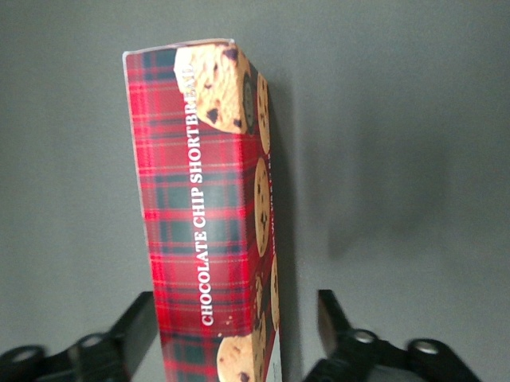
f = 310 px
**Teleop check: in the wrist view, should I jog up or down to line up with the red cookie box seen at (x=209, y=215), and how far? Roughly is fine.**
Looks like 5 cm up.

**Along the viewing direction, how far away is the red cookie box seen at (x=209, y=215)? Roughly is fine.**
About 11 cm.

